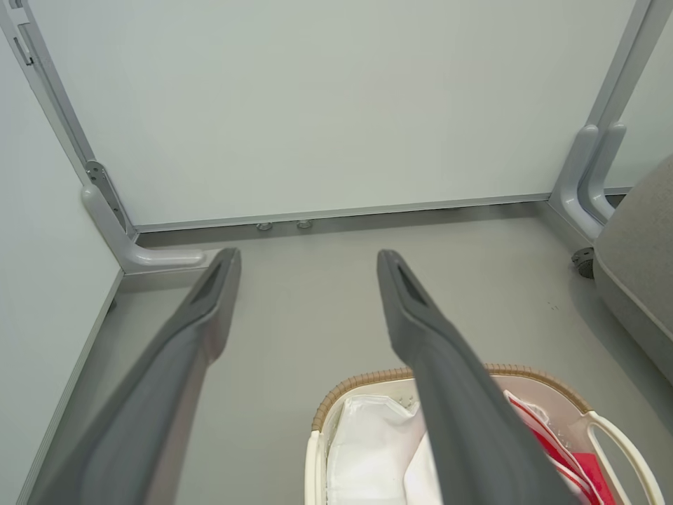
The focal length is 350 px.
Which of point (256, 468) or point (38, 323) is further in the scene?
point (256, 468)

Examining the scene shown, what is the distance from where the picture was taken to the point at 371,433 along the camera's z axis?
417 mm

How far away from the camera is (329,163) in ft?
2.20

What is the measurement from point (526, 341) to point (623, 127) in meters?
0.48

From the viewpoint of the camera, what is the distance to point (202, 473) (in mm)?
450

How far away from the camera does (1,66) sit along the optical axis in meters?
0.34

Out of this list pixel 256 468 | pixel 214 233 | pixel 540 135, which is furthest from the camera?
pixel 214 233

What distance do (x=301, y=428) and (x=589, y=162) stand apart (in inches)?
30.87

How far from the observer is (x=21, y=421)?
13.94 inches

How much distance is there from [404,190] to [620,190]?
524mm

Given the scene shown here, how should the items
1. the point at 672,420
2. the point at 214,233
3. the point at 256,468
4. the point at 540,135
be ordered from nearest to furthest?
the point at 256,468 → the point at 672,420 → the point at 540,135 → the point at 214,233

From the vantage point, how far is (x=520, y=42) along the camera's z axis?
0.58m

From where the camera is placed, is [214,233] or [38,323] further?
[214,233]

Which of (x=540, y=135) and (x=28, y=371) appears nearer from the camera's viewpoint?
(x=28, y=371)

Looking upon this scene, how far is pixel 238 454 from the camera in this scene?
1.538 feet

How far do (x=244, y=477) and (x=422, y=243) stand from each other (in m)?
0.56

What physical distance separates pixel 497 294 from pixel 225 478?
0.56 m

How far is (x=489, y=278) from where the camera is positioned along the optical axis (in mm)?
718

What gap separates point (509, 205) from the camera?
0.90m

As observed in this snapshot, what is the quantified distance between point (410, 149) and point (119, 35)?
1.736 feet

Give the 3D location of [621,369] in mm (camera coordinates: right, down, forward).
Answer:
(451, 185, 579)

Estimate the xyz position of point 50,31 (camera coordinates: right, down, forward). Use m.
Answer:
(-0.423, -0.329, 0.442)

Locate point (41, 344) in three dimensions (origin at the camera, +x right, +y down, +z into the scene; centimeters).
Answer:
(-37.1, 11.7, 39.3)
